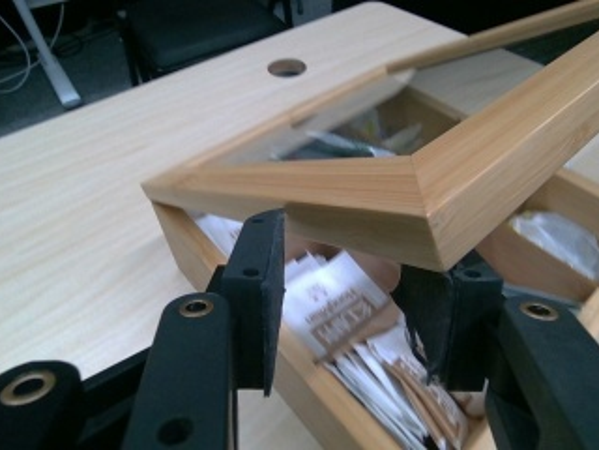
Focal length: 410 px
Query: Looking from the camera, how much further away is the surface at (276,60) than the surface at (23,240)? Measure in mm. Tell me briefly.
Result: About 193 millimetres further away.
Query: Can you tell how far the surface at (416,420) is from the camera? Measure in mm. Tell me briefly.
Result: That's 187 millimetres.
Query: Is the surface at (231,23) set back farther from the camera than the surface at (506,173)? Return a boolean.
Result: true
Query: distance camera the surface at (409,51)
Measure in mm. Tell me briefly.
Result: Its depth is about 536 millimetres.
